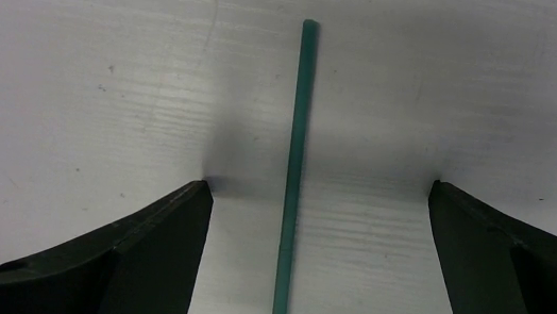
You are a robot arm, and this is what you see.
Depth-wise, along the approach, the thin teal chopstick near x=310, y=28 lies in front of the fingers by 2 cm.
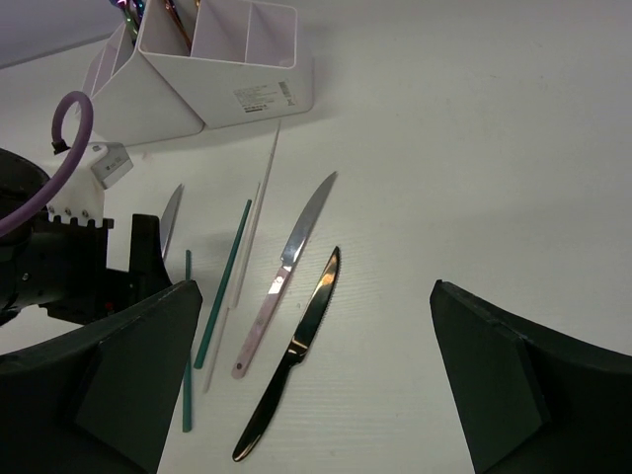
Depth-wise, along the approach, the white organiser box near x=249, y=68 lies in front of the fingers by 31 cm.
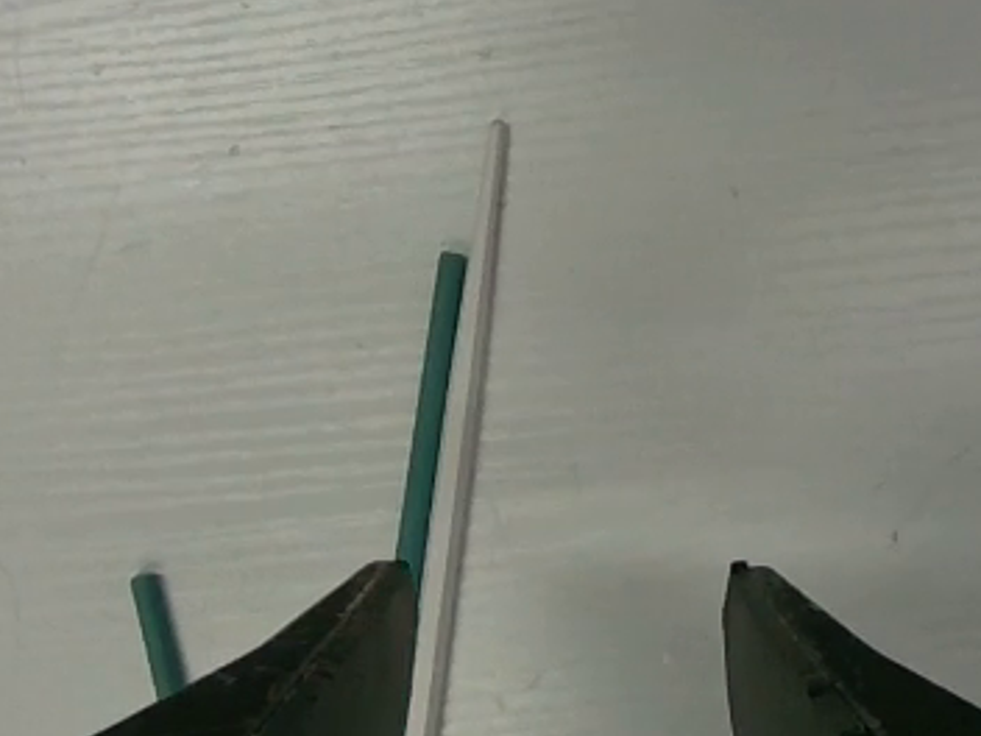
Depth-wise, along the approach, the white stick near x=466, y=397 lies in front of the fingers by 5 cm.
